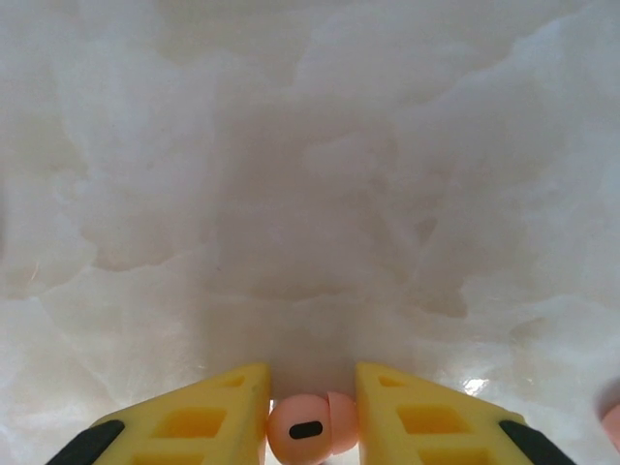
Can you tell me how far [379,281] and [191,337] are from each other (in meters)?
0.047

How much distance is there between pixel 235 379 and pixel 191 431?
1.3 centimetres

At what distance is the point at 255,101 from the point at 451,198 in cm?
4.7

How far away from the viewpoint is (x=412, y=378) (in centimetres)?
8.0

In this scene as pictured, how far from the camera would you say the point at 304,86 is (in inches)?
3.10

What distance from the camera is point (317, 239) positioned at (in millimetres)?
86

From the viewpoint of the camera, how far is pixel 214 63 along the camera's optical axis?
0.257 ft

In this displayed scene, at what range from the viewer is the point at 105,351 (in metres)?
0.093

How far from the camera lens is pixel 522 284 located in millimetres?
87

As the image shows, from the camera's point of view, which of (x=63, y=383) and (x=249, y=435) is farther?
(x=63, y=383)

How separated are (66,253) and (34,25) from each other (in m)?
0.048

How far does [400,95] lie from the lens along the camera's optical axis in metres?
0.079

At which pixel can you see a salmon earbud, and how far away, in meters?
(310, 428), 0.087 meters

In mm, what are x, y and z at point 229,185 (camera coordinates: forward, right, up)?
(84, -18, 11)

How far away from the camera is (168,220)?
0.281 ft

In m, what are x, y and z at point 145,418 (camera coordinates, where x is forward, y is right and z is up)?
(0.065, -0.028, -0.032)
